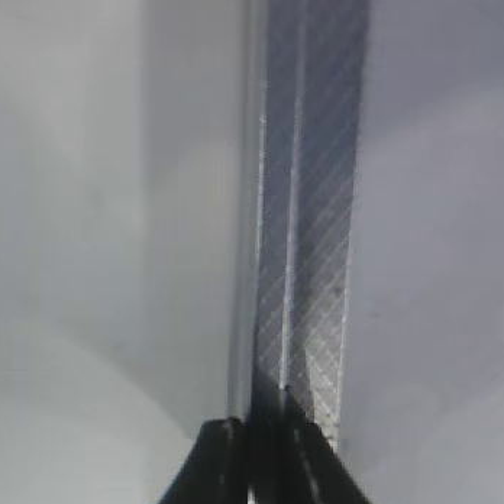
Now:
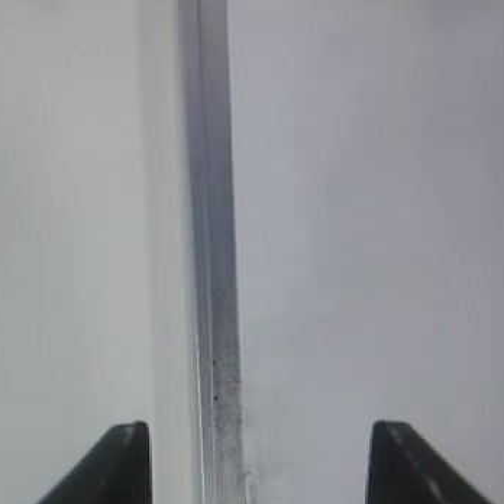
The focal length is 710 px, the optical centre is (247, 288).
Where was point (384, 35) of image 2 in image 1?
out of view
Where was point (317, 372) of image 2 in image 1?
[484, 408]
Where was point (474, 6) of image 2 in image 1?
out of view
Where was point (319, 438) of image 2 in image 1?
out of view
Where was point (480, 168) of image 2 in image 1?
out of view
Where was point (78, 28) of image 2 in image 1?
out of view
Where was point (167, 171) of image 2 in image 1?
out of view
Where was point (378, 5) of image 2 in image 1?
out of view
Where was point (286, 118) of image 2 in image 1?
out of view
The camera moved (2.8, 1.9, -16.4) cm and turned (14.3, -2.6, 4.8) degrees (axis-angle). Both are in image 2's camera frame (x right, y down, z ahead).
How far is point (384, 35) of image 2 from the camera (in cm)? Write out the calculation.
In image 1: out of view, so can't triangulate
Depth ≈ 29.2 cm
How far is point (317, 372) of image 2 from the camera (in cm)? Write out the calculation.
In image 1: (484, 408)
Lens distortion: small
With the camera's turn undone = (484, 408) rotated by (-14.3, 2.6, -4.8) degrees = (558, 582)
Parallax in x = 558 - 317 = 241 px
Pixels from centre = 558 - 247 = 311 px
Depth = (focal length · move right - pixels from centre · move ahead) / parallax = (710 · 2.8 - 311 · (-16.4)) / 241 = (1988 - (-5100.4)) / 241 = 7088.4 / 241 = 29.4 cm
